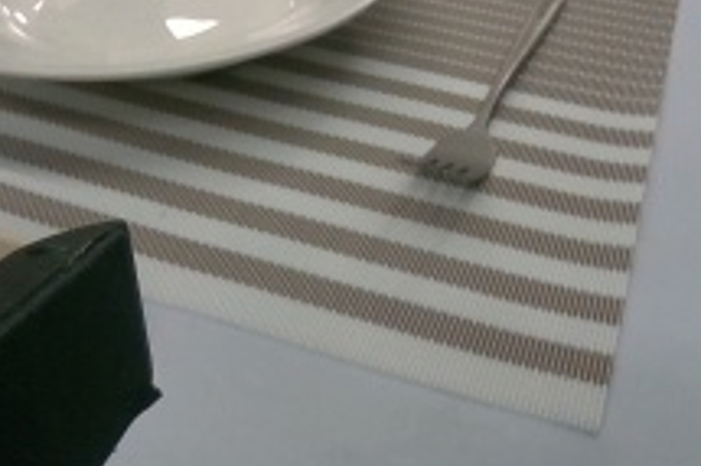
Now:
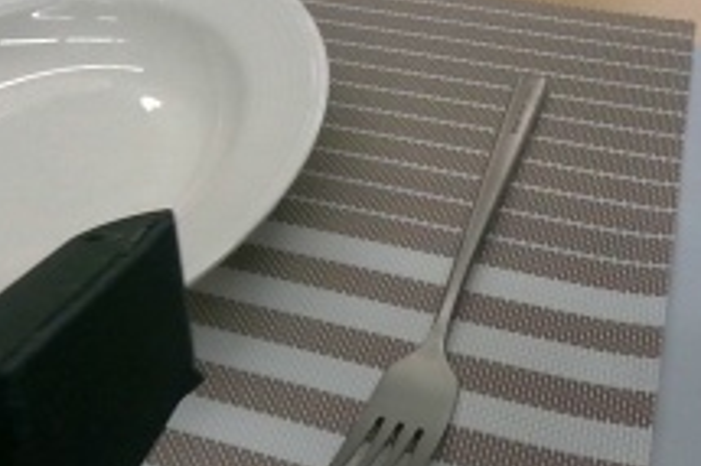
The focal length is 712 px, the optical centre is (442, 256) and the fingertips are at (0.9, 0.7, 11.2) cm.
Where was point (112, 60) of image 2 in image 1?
out of view
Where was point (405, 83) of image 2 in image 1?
out of view
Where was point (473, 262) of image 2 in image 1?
[506, 88]
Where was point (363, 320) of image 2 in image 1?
[421, 114]
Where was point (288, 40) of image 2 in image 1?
out of view
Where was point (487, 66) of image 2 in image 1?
out of view
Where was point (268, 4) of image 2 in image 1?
out of view
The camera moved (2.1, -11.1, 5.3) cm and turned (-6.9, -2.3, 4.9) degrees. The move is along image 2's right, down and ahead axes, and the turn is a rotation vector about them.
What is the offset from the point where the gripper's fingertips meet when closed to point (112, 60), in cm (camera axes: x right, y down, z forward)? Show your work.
Same point in image 1: out of view, so can't triangulate
Depth by eye ≈ 28.6 cm
Right of the camera ≈ -13.4 cm
Down from the camera ≈ -8.0 cm
From the fingertips = (right, down, depth) - fingertips = (-13.4, -8.0, 28.6) - (0.9, 0.7, 11.2) = (-14.3, -8.7, 17.4) cm
If I closed now, would that point be between the fingertips? no
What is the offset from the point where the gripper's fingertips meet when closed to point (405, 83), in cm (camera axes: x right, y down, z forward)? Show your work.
Same point in image 1: out of view, so can't triangulate
Depth by eye ≈ 29.3 cm
Right of the camera = (x - centre x) × depth / focal length = (405 - 442) × 29.3 / 712 = -1.5 cm
Down from the camera = (y - centre y) × depth / focal length = (83 - 256) × 29.3 / 712 = -7.1 cm
From the fingertips = (right, down, depth) - fingertips = (-1.5, -7.1, 29.3) - (0.9, 0.7, 11.2) = (-2.4, -7.8, 18.1) cm
If I closed now, would that point be between the fingertips? no
